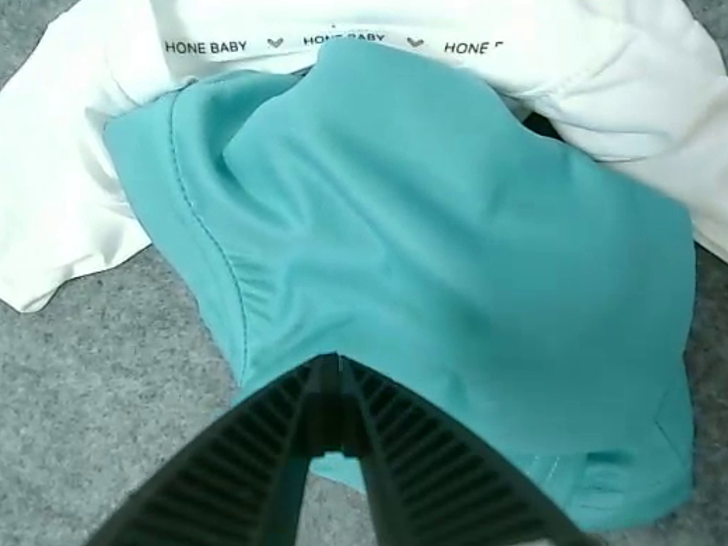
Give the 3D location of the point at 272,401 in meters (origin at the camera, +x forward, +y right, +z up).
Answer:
(0.110, -0.016, -0.022)

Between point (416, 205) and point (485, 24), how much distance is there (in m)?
0.062

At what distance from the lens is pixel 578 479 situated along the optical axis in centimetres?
18.4

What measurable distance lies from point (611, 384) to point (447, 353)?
48mm

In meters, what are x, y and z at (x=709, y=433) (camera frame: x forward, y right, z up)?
(0.224, 0.123, -0.057)

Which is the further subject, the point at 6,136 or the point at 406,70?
the point at 6,136

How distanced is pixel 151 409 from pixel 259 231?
0.372 feet

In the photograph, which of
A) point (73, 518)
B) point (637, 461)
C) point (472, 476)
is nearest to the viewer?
point (472, 476)

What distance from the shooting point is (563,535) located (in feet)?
0.266

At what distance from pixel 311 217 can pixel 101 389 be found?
5.38 inches

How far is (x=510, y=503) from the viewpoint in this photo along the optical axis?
0.286ft

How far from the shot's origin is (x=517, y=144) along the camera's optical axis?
16.8 cm

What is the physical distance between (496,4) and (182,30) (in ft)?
0.313

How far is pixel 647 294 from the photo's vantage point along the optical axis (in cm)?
17.5

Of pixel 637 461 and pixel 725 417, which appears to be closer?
pixel 637 461

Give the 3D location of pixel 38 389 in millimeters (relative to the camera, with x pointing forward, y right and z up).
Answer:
(254, -129, -46)

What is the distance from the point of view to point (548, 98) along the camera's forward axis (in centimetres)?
18.7

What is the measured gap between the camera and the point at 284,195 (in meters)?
0.168

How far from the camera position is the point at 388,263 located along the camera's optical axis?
0.540 ft

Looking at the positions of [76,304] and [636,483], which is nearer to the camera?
[636,483]

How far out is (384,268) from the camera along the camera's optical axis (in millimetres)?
165

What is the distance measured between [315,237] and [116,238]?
113mm

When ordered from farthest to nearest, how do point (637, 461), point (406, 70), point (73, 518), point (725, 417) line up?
point (73, 518)
point (725, 417)
point (637, 461)
point (406, 70)
